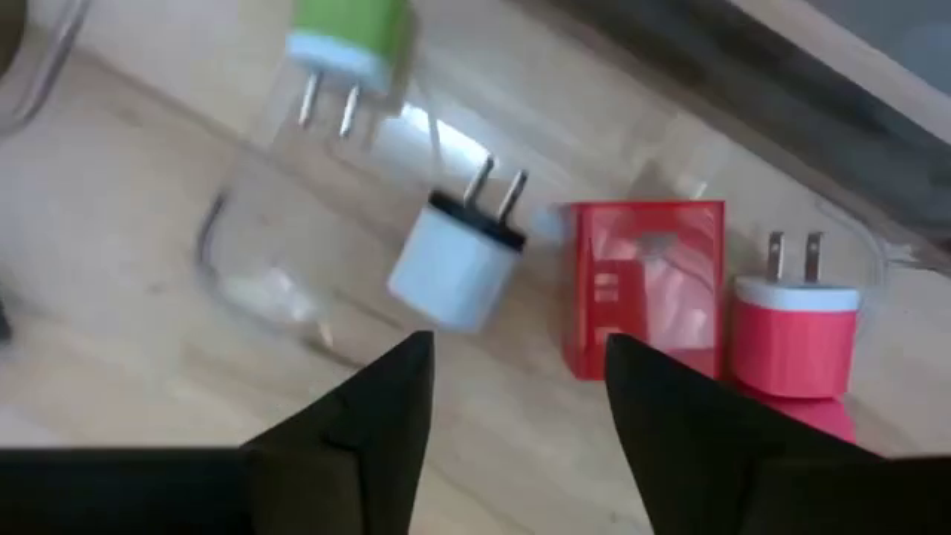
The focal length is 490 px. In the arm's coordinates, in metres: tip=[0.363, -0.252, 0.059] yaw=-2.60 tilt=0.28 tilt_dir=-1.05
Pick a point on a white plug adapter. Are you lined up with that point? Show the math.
White plug adapter: at (462, 260)
Going straight down, the gripper lands at: (505, 308)
Gap right in the image ~ -0.014 m
Gap up in the image ~ 0.019 m
Image right, in the arm's axes = (cos(yaw), sin(yaw)) = (cos(-2.60), sin(-2.60)) = (-0.857, -0.516)
Image up, in the arm's axes = (-sin(yaw), cos(yaw)) = (0.516, -0.857)
Move = gap right * image right + gap up * image up = -0.014 * (-0.857, -0.516) + 0.019 * (0.516, -0.857) = (0.022, -0.009) m
Target = tip + move = (0.363, -0.252) + (0.022, -0.009) = (0.385, -0.261) m
Length of the move = sqrt(0.022**2 + (-0.009)**2) = 0.024 m
Lined up (within 0.02 m)? 0.024 >= 0.02, so no
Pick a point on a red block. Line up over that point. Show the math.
Red block: at (645, 290)
Going straight down, the gripper lands at: (505, 308)
Gap right in the image ~ 0.040 m
Gap up in the image ~ 0.010 m
Image right, in the arm's axes = (cos(yaw), sin(yaw)) = (cos(-2.60), sin(-2.60)) = (-0.857, -0.516)
Image up, in the arm's axes = (-sin(yaw), cos(yaw)) = (0.516, -0.857)
Move = gap right * image right + gap up * image up = 0.040 * (-0.857, -0.516) + 0.010 * (0.516, -0.857) = (-0.029, -0.029) m
Target = tip + move = (0.363, -0.252) + (-0.029, -0.029) = (0.334, -0.281) m
Length of the move = sqrt((-0.029)**2 + (-0.029)**2) = 0.041 m
Lined up before the move (within 0.02 m)? 0.041 >= 0.02, so no
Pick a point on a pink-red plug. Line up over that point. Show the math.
Pink-red plug: at (810, 321)
Going straight down, the gripper lands at: (505, 308)
Gap right in the image ~ 0.087 m
Gap up in the image ~ 0.001 m
Image right, in the arm's axes = (cos(yaw), sin(yaw)) = (cos(-2.60), sin(-2.60)) = (-0.857, -0.516)
Image up, in the arm's axes = (-sin(yaw), cos(yaw)) = (0.516, -0.857)
Move = gap right * image right + gap up * image up = 0.087 * (-0.857, -0.516) + 0.001 * (0.516, -0.857) = (-0.074, -0.046) m
Target = tip + move = (0.363, -0.252) + (-0.074, -0.046) = (0.289, -0.298) m
Length of the move = sqrt((-0.074)**2 + (-0.046)**2) = 0.087 m
Lined up before the move (within 0.02 m)? 0.087 >= 0.02, so no
